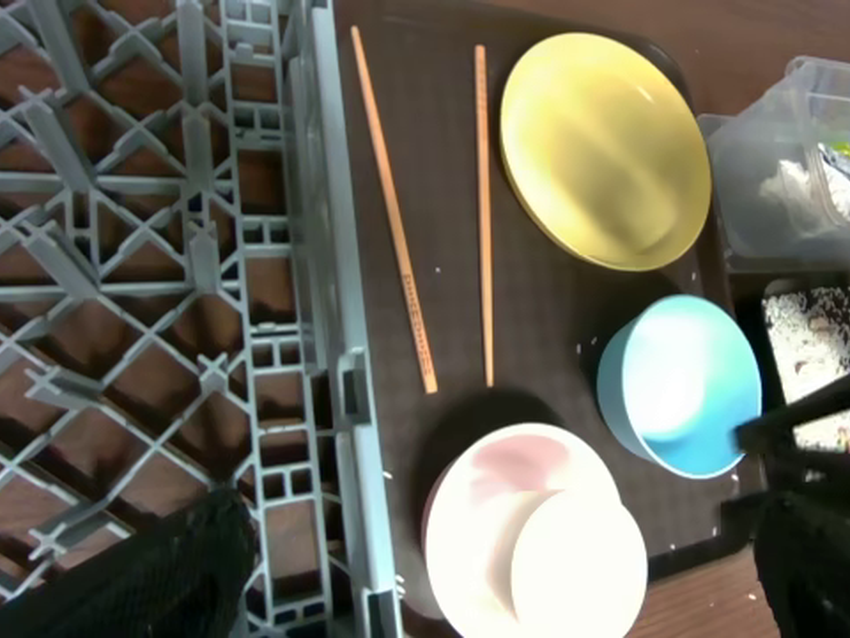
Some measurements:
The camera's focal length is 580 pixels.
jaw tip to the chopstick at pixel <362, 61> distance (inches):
13.6
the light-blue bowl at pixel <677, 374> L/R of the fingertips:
right
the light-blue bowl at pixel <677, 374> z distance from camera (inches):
16.9
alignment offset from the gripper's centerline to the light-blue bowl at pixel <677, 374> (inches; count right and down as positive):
[5.3, 6.1]
